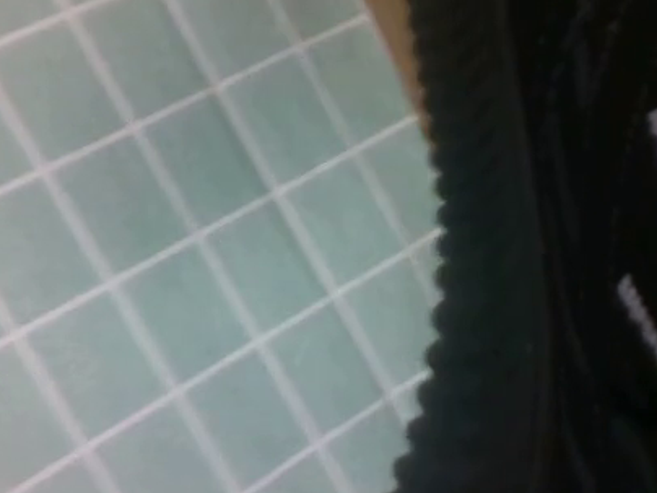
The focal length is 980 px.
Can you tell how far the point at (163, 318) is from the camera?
about 0.384 meters
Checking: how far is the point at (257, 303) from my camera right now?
about 0.400 meters
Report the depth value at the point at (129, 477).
about 0.370 meters
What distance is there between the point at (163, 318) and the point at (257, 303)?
about 0.039 meters
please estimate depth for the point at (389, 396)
about 0.416 meters
